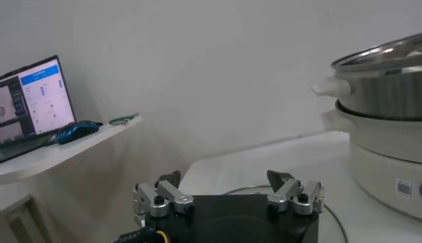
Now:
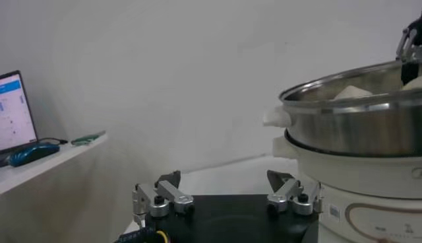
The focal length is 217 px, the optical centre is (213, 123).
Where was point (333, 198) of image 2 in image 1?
[404, 172]
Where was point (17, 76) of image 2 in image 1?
[55, 61]
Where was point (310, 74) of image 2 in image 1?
[355, 47]
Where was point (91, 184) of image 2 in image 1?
[126, 166]
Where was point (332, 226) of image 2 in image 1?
[399, 204]
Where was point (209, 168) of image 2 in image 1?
[242, 149]
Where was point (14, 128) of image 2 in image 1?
[54, 112]
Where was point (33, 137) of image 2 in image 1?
[72, 120]
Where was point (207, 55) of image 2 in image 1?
[241, 31]
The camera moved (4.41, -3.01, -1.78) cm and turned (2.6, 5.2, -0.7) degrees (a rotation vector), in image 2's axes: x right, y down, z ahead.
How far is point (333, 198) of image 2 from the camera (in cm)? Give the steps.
Match in image 1: (404, 172)
Lens distortion: small
Corrected for the turn = (404, 172) rotated by (-2.6, -5.2, 0.7) degrees = (373, 181)
Disparity in x = 373 - 333 = 40 px
Pixels from centre = 373 - 213 = 160 px
Depth = (focal length * move right - pixels from centre * move ahead) / disparity = (217 * 4.41 - 160 * (-1.78)) / 40 = (956.97 - (-284.8)) / 40 = 1241.77 / 40 = 31.0 cm
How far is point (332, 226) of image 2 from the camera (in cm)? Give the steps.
Match in image 1: (399, 204)
Lens distortion: small
Corrected for the turn = (399, 204) rotated by (-2.6, -5.2, 0.7) degrees = (369, 211)
Disparity in x = 369 - 332 = 37 px
Pixels from centre = 369 - 213 = 156 px
Depth = (focal length * move right - pixels from centre * move ahead) / disparity = (217 * 4.41 - 156 * (-1.78)) / 37 = (956.97 - (-277.68)) / 37 = 1234.65 / 37 = 33.4 cm
